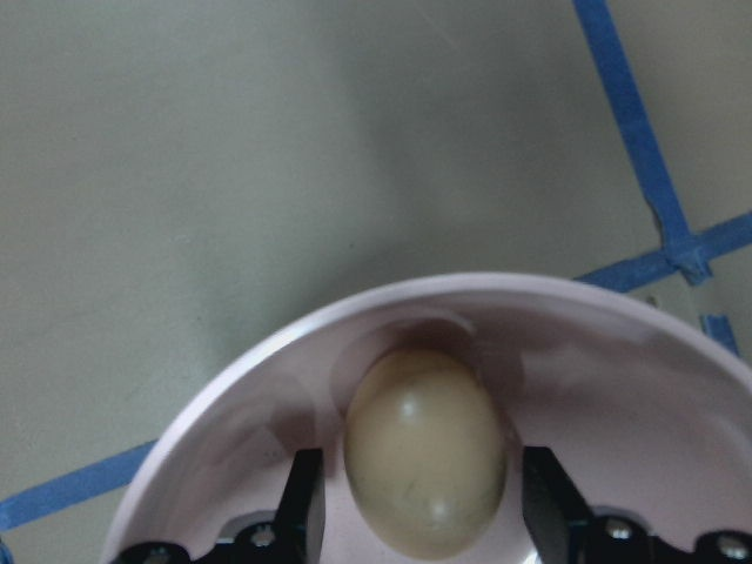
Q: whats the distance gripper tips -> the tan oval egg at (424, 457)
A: approximately 0.025 meters
